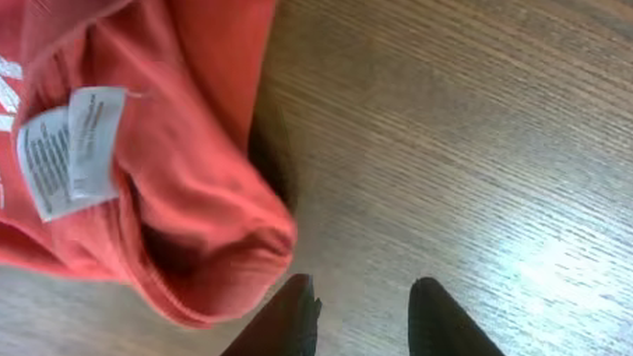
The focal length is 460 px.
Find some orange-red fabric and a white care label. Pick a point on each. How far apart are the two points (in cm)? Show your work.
Orange-red fabric: pixel (127, 6), depth ≈ 14.7 cm
White care label: pixel (64, 140), depth ≈ 16.3 cm
Difference across the image ≈ 5.4 cm
Depth difference = 16.3 − 14.7 = 1.6 cm
Distance = √(difference across the image² + depth difference²) = √(5.4² + 1.6²) = 5.6 cm
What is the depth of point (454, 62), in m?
0.164
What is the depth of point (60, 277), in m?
0.225
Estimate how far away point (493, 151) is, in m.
0.174
